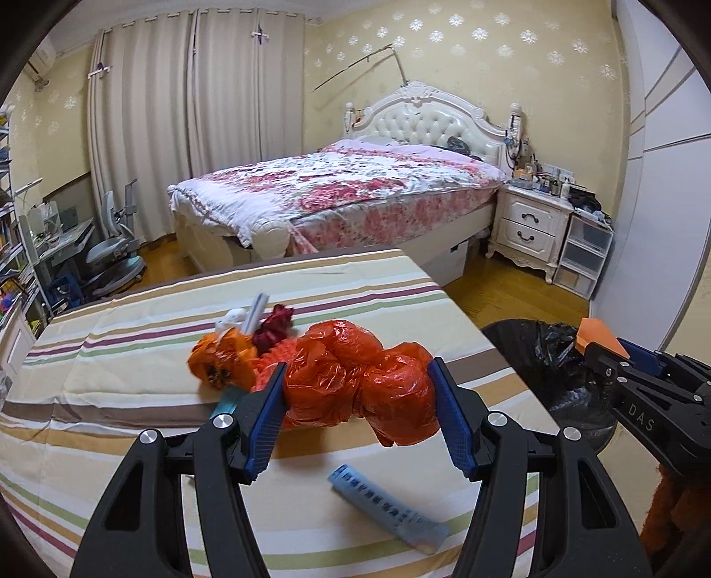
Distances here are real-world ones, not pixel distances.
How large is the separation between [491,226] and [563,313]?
0.80 m

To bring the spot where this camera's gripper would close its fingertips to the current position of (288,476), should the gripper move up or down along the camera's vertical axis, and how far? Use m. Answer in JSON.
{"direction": "down", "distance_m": 0.091}

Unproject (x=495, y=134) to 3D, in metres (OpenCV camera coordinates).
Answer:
(1.063, -1.280, 1.655)

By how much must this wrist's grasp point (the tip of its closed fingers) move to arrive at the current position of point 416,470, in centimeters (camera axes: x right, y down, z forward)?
(4.0, 8.6, 3.1)

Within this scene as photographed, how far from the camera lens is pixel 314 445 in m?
0.18

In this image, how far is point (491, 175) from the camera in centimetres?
138.7

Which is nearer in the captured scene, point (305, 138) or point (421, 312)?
point (421, 312)

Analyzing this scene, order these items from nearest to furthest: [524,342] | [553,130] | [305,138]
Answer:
[524,342], [553,130], [305,138]

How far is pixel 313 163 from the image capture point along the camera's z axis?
4.931 ft

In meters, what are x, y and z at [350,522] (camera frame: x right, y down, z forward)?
(-0.006, 0.144, 0.132)

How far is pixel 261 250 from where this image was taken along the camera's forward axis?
1.973 feet

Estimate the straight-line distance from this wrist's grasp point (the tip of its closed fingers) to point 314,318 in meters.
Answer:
0.18

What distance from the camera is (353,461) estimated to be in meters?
0.17

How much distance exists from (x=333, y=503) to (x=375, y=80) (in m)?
3.17

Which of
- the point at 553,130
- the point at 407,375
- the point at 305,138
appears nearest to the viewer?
the point at 407,375

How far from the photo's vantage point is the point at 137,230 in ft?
6.49

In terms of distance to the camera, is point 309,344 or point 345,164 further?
point 345,164

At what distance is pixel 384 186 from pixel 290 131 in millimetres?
2570

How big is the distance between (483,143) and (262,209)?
193.8 cm

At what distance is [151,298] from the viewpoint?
0.35 meters

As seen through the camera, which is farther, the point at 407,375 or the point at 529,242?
the point at 529,242

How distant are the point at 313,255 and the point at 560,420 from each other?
48.8cm

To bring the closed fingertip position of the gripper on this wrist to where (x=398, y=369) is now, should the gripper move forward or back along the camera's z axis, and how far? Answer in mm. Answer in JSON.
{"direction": "back", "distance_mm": 26}

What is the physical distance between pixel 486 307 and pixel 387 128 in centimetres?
199.4

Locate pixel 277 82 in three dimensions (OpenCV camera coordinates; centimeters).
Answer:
(-93.3, -245.5, 226.9)

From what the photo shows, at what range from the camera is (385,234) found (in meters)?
0.94

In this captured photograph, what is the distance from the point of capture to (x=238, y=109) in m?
2.16
